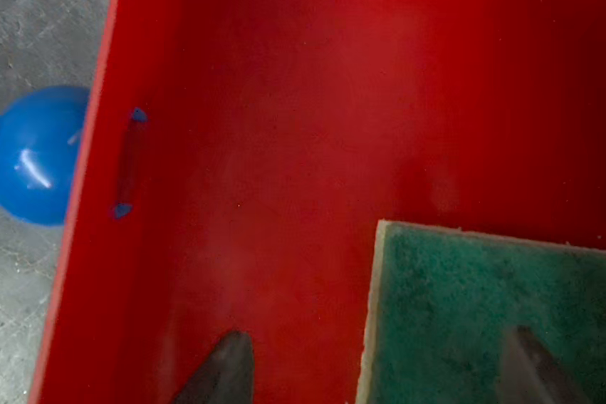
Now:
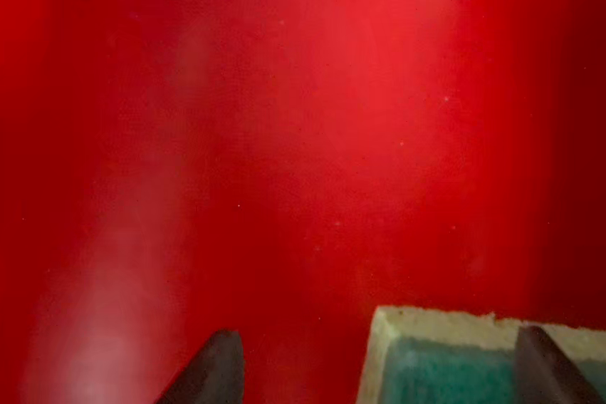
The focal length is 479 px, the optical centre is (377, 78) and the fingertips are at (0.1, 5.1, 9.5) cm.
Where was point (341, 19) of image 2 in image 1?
[347, 44]
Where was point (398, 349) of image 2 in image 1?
[391, 228]
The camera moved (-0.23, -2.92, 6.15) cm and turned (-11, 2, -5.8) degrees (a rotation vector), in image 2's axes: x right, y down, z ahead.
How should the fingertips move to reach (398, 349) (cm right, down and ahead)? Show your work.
In image 1: (391, 228)
Lens distortion: small
Corrected for the turn = (391, 228) rotated by (11, -2, 5.8) degrees = (364, 132)
Shift in y = 132 − 349 = -217 px
Pixels from centre = 132 − 78 = 54 px
Depth = (focal length × move down − pixels from centre × move ahead) / shift = (479 × (-2.92) − 54 × 6.15) / (-217) = (-1398.68 − 332.1) / (-217) = -1730.78 / (-217) = 8.0 cm
Right of the camera ≈ 0.4 cm
Down from the camera ≈ 4.2 cm
Offset = (right, down, depth) − fingertips = (0.4, 4.2, 8.0) − (0.1, 5.1, 9.5) = (0.3, -0.9, -1.5) cm
Between the fingers? maybe
